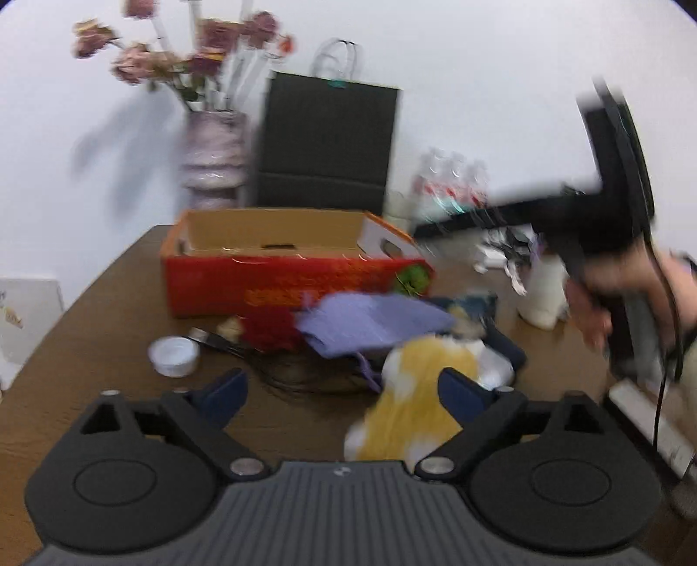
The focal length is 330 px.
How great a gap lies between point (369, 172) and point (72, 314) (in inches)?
21.38

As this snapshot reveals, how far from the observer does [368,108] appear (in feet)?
1.78

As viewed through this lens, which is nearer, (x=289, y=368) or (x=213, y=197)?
(x=289, y=368)

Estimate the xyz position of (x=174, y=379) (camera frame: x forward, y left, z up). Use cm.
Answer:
(24.0, 14.3, -7.4)

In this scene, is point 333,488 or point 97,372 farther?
point 97,372

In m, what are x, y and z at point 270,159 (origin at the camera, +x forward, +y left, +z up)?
(0.550, 0.136, 0.239)

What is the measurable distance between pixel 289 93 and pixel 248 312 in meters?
0.42

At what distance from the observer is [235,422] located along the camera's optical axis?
8.39 inches

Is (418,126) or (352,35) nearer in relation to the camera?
(352,35)

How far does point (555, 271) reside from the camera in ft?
1.25

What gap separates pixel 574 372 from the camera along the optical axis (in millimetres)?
318

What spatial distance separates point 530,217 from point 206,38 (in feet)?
1.61

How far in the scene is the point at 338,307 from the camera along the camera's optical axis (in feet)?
1.01

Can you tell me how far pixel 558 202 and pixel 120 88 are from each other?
81.3cm

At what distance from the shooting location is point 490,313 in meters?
0.31

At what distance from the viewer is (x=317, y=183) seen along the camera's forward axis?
58.9 centimetres

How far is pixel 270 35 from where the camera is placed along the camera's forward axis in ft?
1.28

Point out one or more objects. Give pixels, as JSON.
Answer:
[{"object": "yellow-and-white plush toy", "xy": [418, 392]}]
